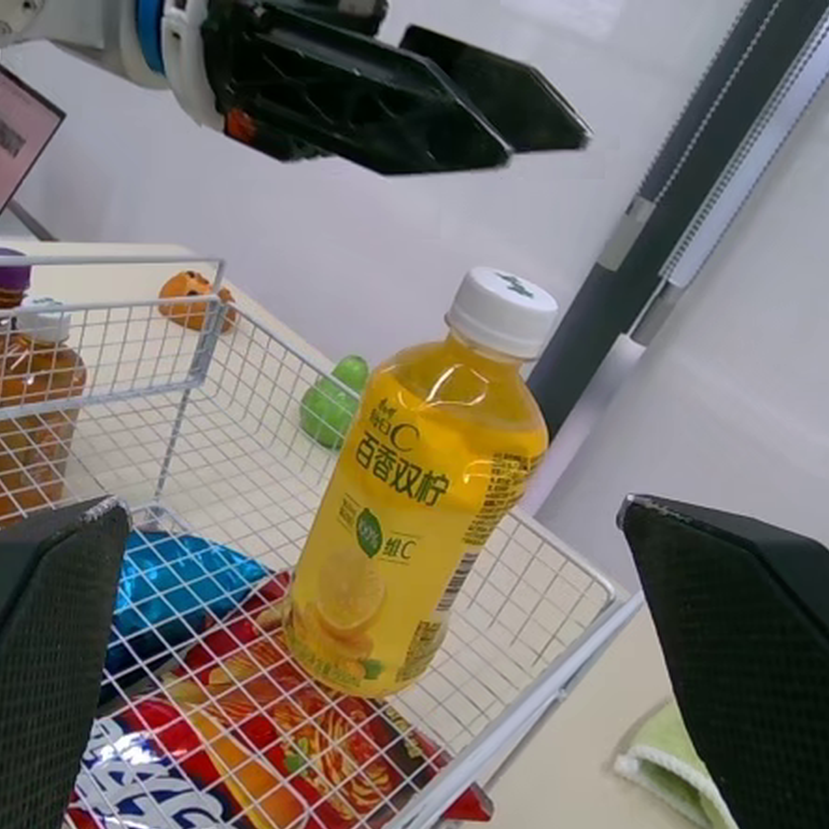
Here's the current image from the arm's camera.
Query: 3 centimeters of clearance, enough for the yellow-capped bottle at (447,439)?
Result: Nope.
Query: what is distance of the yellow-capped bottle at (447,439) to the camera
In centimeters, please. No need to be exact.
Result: 21
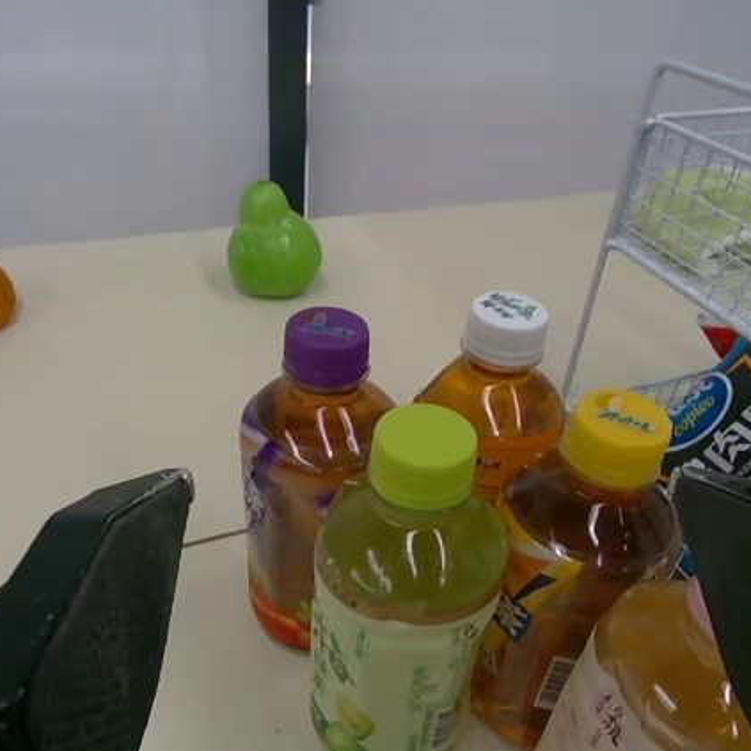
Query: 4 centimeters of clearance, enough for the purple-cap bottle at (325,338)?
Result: Yep.
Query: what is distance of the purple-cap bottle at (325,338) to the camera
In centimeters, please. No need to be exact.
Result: 24
